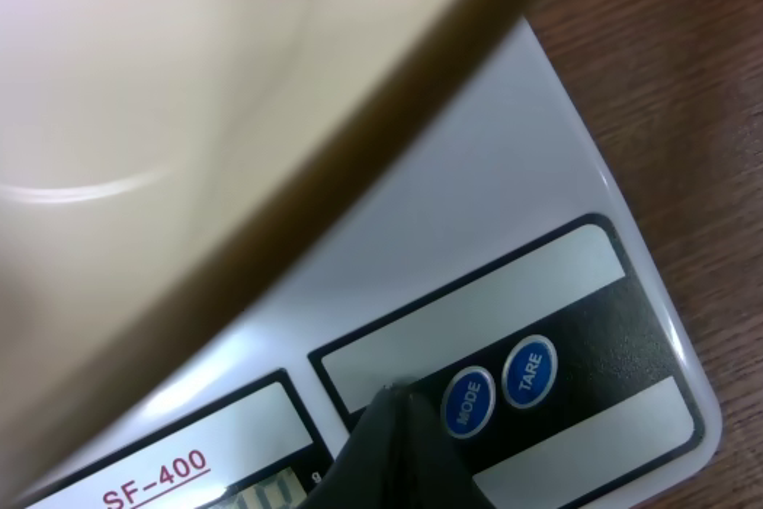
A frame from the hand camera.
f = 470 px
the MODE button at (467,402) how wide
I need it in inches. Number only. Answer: 0.4
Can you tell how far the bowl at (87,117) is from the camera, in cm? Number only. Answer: 9.4
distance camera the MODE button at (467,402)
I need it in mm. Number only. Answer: 98
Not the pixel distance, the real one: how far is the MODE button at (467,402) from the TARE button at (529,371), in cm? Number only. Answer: 1.4
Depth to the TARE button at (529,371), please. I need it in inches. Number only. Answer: 3.9
